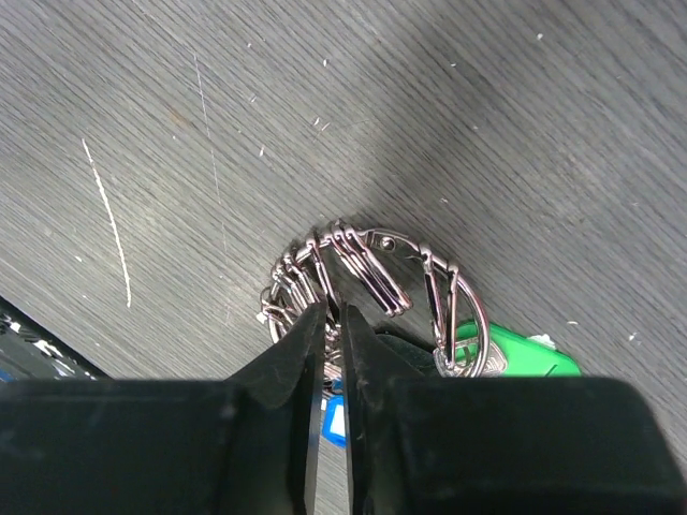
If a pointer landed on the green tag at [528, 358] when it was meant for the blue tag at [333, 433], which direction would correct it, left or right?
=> left
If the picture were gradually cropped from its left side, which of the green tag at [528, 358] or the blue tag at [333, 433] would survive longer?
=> the green tag
